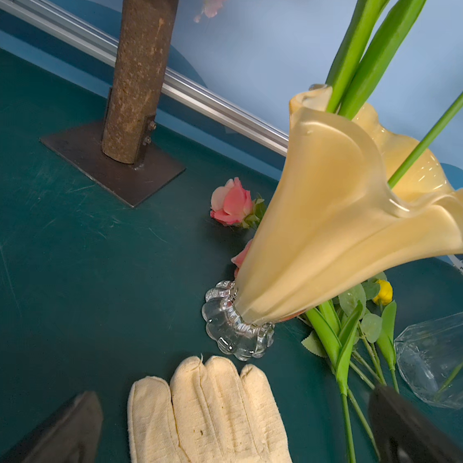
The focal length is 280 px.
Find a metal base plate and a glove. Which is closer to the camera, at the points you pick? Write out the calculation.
Metal base plate: at (131, 183), depth: about 35.9 cm
Glove: at (212, 420), depth: about 22.7 cm
Compare the depths: 22.7 < 35.9
Closer to the camera: glove
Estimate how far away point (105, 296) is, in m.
0.26
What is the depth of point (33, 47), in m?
0.43
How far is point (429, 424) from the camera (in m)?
0.08
